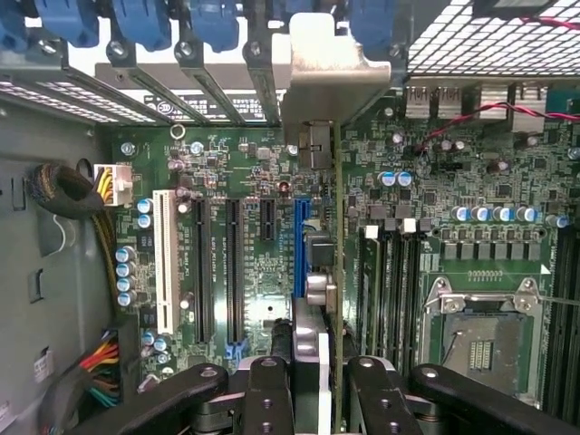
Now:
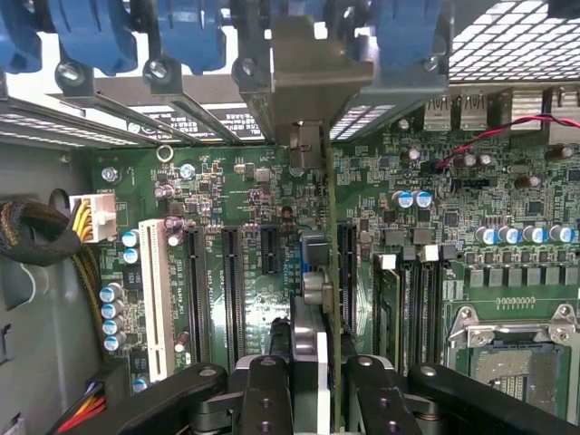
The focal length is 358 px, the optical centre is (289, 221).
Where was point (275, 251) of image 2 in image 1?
[272, 220]
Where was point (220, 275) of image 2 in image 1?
[223, 241]
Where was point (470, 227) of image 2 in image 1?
[446, 206]
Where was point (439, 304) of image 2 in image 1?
[416, 273]
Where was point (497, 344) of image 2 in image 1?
[468, 312]
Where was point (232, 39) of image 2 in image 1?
[243, 27]
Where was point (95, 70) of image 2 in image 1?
[138, 47]
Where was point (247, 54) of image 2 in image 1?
[255, 39]
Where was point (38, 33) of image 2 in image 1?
[98, 17]
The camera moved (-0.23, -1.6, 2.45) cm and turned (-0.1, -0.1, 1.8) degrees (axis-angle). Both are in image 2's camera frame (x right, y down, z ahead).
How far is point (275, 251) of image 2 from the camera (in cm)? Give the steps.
In image 1: (272, 220)
Lens distortion: small
Corrected for the turn = (272, 220) rotated by (0.1, 0.1, -1.8) degrees = (273, 220)
Parallax in y = 220 - 251 = -31 px
Pixels from centre = 220 - 221 = -1 px
Depth = (focal length * move down - pixels from centre * move ahead) / parallax = (358 * (-1.6) - (-1) * 2.45) / (-31) = (-572.8 - (-2.45)) / (-31) = -570.35 / (-31) = 18.4 cm
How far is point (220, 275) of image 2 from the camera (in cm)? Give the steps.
In image 1: (223, 241)
Lens distortion: small
Corrected for the turn = (223, 241) rotated by (0.1, 0.1, -1.8) degrees = (224, 242)
Parallax in y = 242 - 275 = -33 px
Pixels from centre = 242 - 221 = 21 px
Depth = (focal length * move down - pixels from centre * move ahead) / parallax = (358 * (-1.6) - 21 * 2.45) / (-33) = (-572.8 - 51.45) / (-33) = -624.25 / (-33) = 18.9 cm
